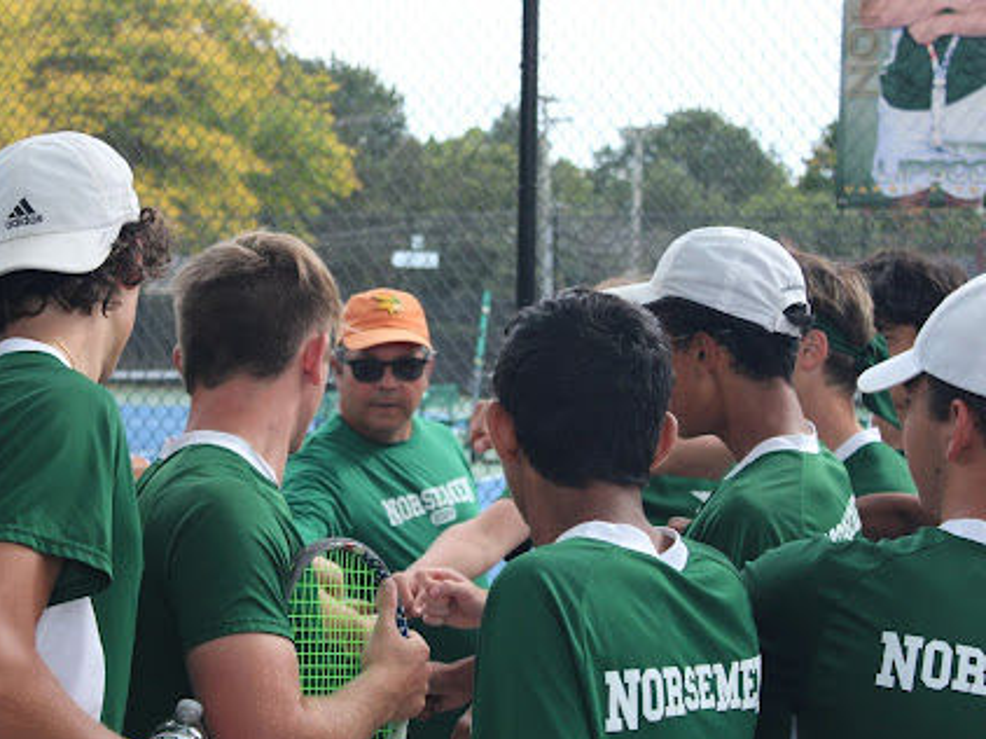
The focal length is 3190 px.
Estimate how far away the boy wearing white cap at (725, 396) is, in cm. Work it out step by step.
Edge pixels: (695, 228), (794, 542)
Physical size ≈ 28.2 cm
Apparent size = √((794 − 695)² + (542 − 228)²) = 329 px
Depth = focal length × physical size ÷ apparent size = 3190 × 28.2 ÷ 329 = 273.4 cm
